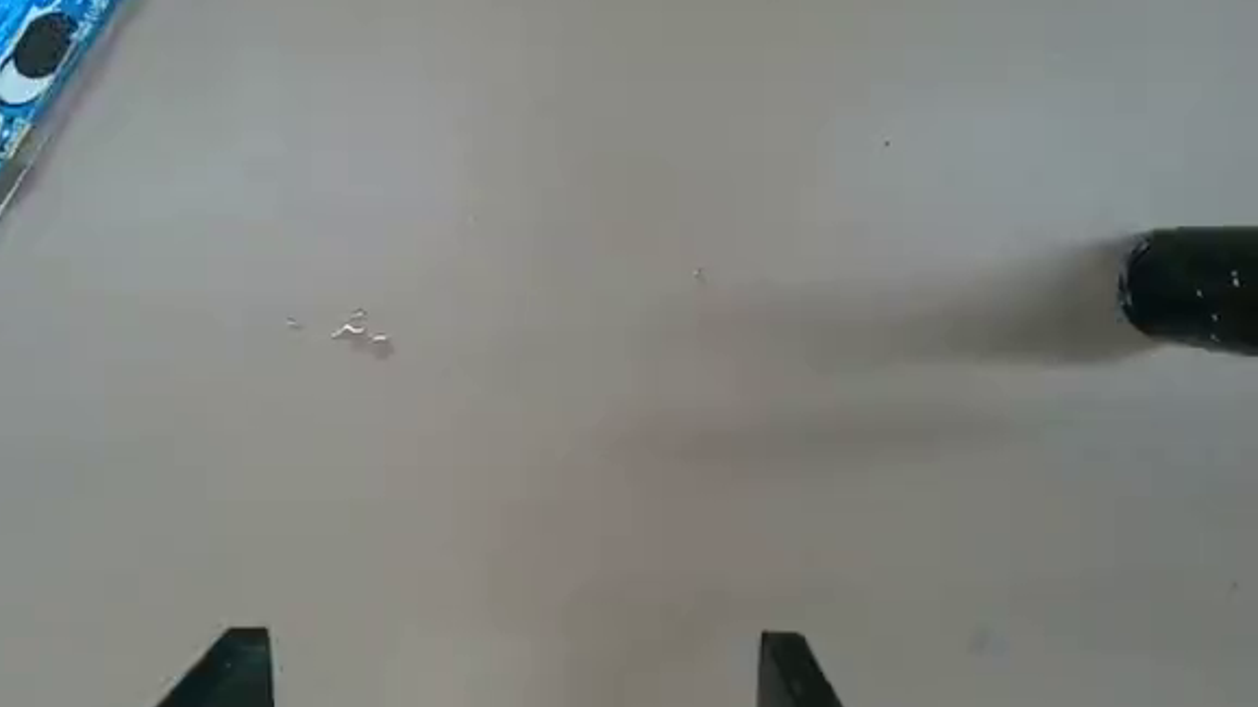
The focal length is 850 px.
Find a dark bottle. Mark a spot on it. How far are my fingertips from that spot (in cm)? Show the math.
Where the fingertips would meet: at (520, 644), depth ~ 15.6 cm
Dark bottle: at (1187, 288), depth ~ 56.2 cm
Ahead = object depth - fingertip depth = 56.2 - 15.6 = 40.6 cm
Right of the fingertips ~ 42.6 cm
Down from the fingertips ~ -10.6 cm
Distance = sqrt(ahead**2 + right**2 + down**2) = sqrt(40.6**2 + 42.6**2 + (-10.6)**2) = 59.8 cm
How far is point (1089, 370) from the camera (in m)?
0.64
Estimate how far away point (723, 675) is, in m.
0.67
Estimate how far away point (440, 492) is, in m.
0.65
